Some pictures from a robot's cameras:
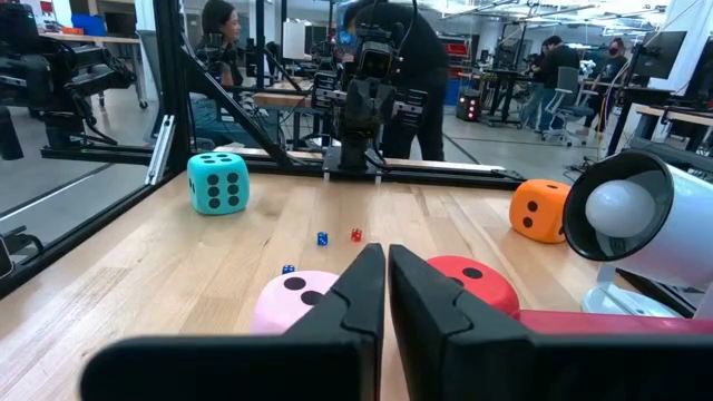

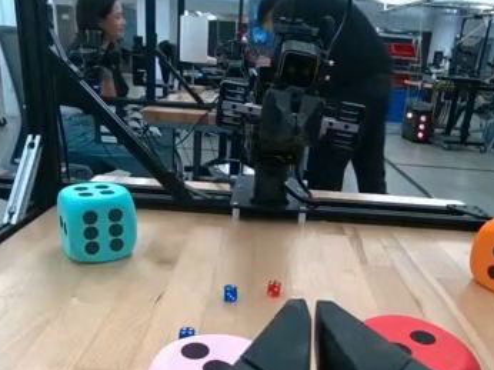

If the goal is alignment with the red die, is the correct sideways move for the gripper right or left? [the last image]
right
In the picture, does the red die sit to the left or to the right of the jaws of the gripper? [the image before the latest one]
right
